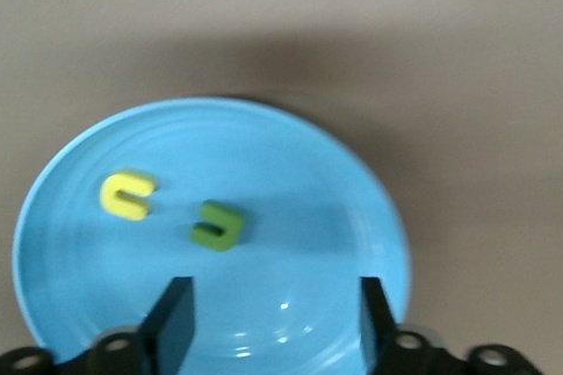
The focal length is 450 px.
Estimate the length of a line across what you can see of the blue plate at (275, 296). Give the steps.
Actual size ≈ 18.8 cm
Opposite edges: (14, 249), (406, 249)
Size in pixels = 406 - 14 = 392 px
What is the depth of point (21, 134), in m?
0.22
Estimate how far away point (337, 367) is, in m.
0.25
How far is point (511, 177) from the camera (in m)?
0.23
